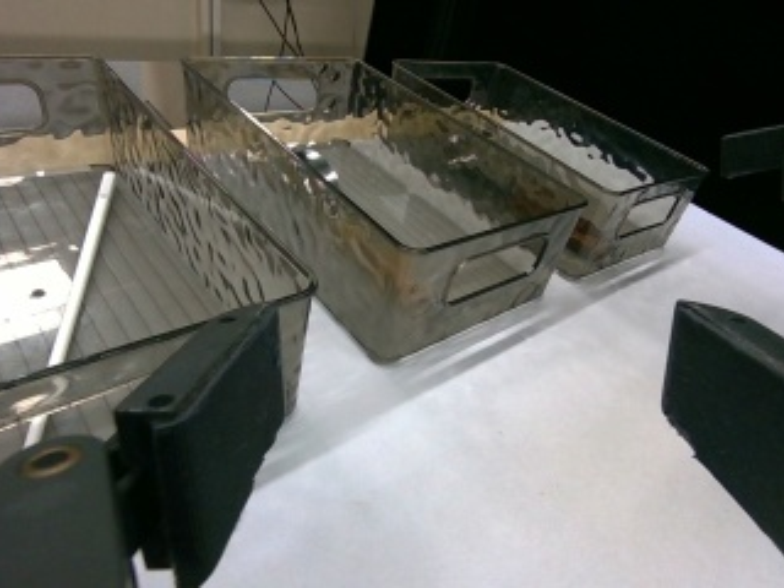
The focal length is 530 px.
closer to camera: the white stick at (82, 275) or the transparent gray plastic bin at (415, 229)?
the white stick
